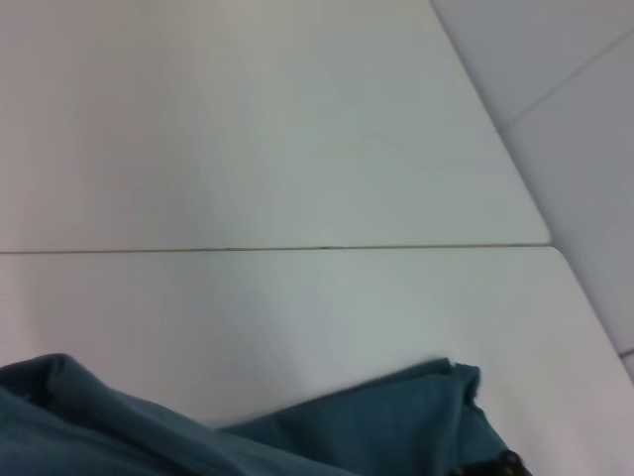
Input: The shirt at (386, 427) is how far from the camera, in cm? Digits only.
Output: 50.7
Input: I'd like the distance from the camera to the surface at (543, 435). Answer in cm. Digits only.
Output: 63.6
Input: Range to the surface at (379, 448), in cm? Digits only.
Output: 49.1
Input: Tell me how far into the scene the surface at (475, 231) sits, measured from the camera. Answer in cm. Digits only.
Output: 77.0
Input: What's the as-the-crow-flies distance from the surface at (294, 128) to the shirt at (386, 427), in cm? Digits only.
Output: 31.9
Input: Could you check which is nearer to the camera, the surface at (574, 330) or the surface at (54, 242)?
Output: surface at (54, 242)
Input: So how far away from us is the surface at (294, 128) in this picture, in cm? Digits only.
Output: 64.4
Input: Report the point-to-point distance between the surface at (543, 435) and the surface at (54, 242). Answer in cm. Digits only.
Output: 51.4
